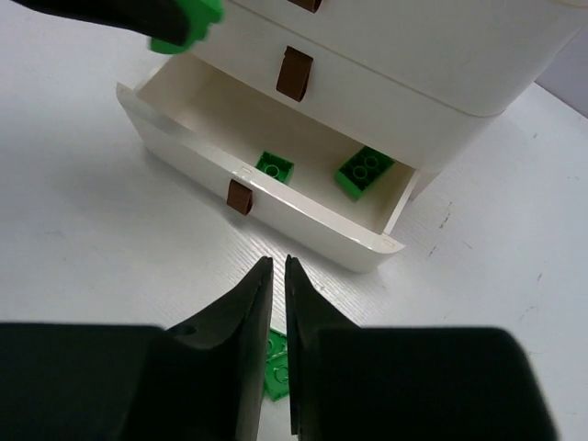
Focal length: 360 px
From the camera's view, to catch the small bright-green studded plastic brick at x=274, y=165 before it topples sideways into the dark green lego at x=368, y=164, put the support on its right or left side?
right

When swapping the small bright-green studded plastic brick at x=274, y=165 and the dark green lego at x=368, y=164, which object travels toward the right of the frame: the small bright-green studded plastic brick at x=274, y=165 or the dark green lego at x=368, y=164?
the small bright-green studded plastic brick

